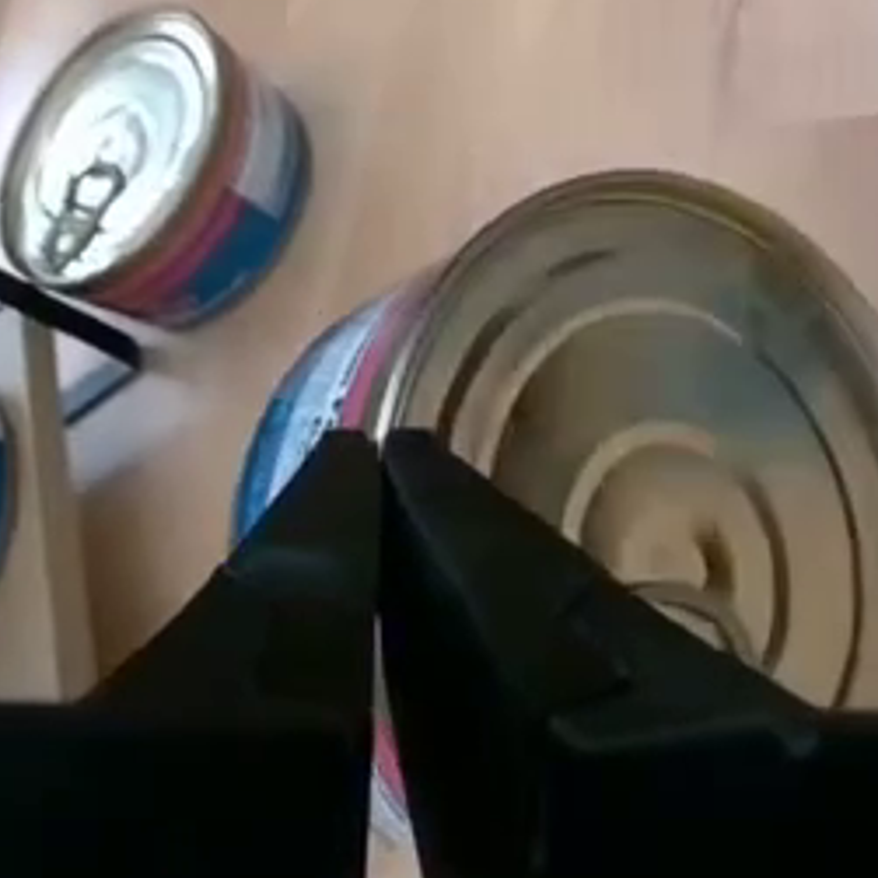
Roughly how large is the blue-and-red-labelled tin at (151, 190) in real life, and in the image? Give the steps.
Real size ≈ 7.3 cm
Edges: (96, 301), (223, 48)
Size in the image = √((223 - 96)² + (301 - 48)²) = 283 px
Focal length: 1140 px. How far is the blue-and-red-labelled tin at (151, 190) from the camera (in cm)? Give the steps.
Depth = focal length × real size / size in the image = 1140 × 7.3 / 283 = 29.4 cm
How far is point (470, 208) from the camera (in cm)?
27.4
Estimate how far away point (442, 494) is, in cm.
8.8
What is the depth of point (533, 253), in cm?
12.5
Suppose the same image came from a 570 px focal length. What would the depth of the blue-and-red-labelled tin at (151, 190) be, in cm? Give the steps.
Depth = focal length × real size / size in the image = 570 × 7.3 / 283 = 14.7 cm
